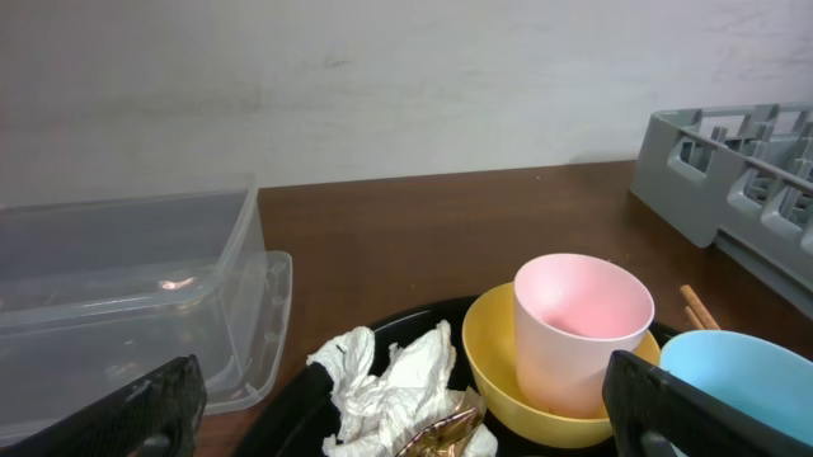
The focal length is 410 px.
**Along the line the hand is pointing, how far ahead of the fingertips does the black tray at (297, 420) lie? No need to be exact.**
12 cm.

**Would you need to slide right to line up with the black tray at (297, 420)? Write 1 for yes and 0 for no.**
0

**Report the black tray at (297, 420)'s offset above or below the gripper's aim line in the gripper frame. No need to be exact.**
Down: 16 cm.

